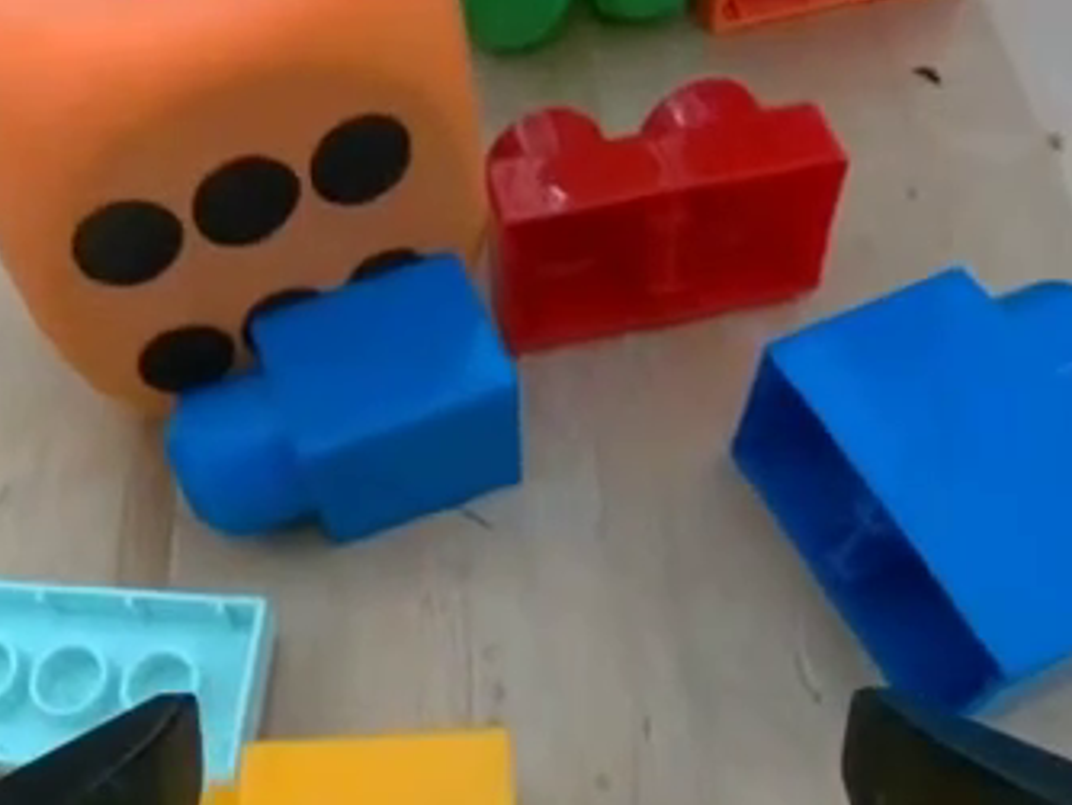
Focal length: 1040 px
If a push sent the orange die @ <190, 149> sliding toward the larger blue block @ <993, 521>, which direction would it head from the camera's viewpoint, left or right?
right
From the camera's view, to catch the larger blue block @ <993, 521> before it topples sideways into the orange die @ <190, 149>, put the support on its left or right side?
left
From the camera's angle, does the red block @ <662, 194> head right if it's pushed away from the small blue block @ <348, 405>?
yes
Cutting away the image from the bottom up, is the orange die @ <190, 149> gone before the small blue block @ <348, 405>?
no
